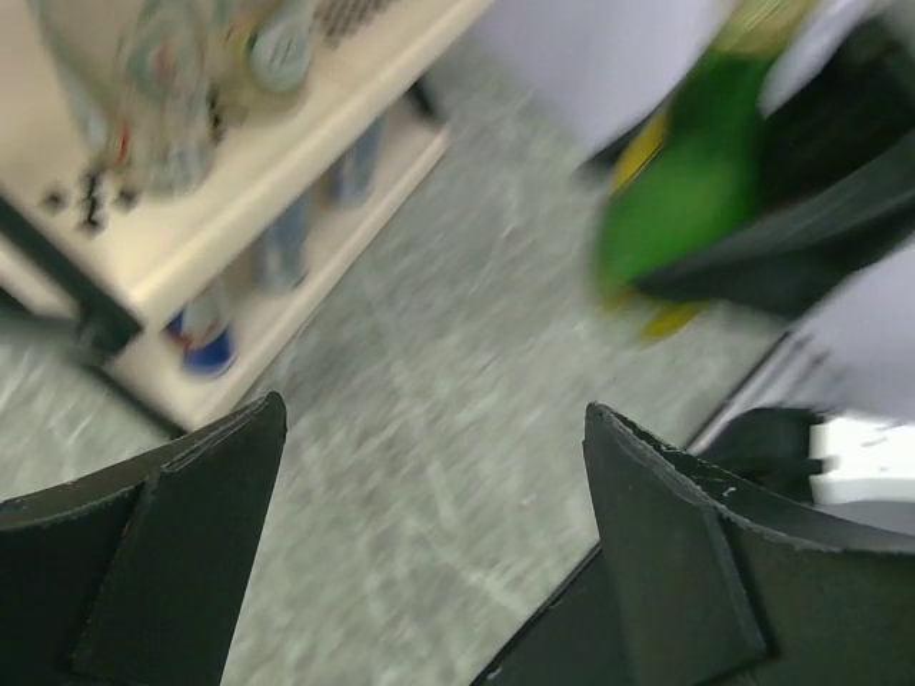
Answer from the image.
Which side should I shove the green bottle @ (688,177) from, left or right, so it slides out of the frame across the closer side edge? Return JSON.
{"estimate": "left"}
If the green bottle @ (688,177) were nudged slightly rightward in the image, would it get farther sideways from the bottom tier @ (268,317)? Return JSON.
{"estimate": "yes"}
Stretching a string straight from the camera to each, which of the bottom tier or the green bottle @ (688,177) needs more string? Return JSON.
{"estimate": "the bottom tier"}
From the camera's view, to which side is the gripper displaced from the bottom tier, left or right? Return JSON.
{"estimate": "right"}
